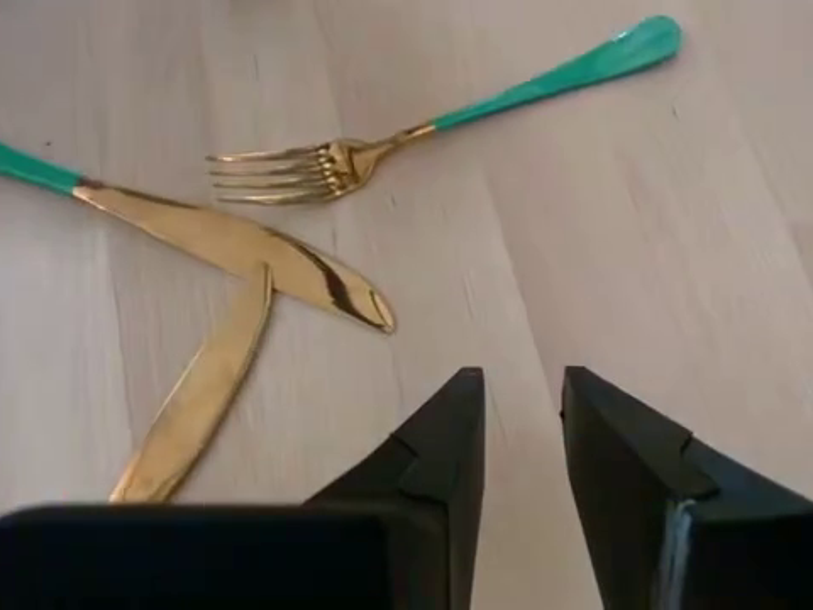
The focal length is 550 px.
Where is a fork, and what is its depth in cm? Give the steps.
Pixel: (309, 175)
Endpoints: (219, 195), (677, 49)
Size in pixels = √((677 − 219)² + (195 − 49)²) = 481 px
Actual size ≈ 18.0 cm
Depth = focal length × actual size / size in pixels = 550 × 18.0 / 481 = 20.6 cm
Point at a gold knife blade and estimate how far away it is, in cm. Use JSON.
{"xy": [199, 399], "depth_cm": 18.9}
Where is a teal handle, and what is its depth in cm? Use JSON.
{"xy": [647, 43], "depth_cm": 20.6}
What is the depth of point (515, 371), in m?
0.183
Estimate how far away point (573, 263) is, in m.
0.190
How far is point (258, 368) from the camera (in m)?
0.190
